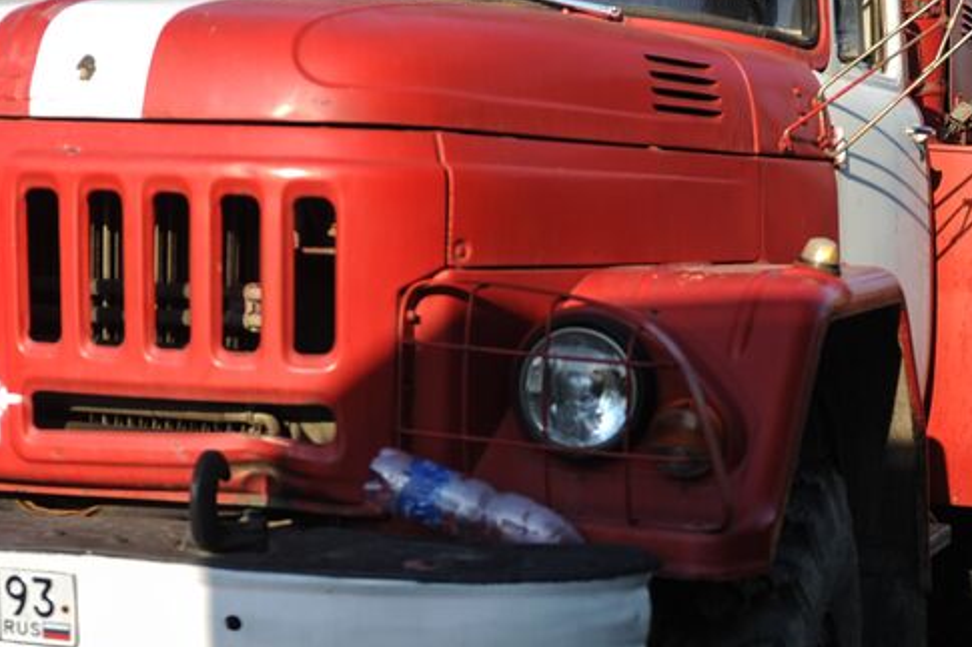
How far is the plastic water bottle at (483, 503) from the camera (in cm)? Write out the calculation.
Opposite edges: (369, 474), (581, 542)
True size ≈ 34.6 cm
Apparent size = √((581 - 369)² + (542 - 474)²) = 223 px
Focal length ≈ 1950 px
Distance = focal length · true size / apparent size = 1950 · 34.6 / 223 = 302.6 cm
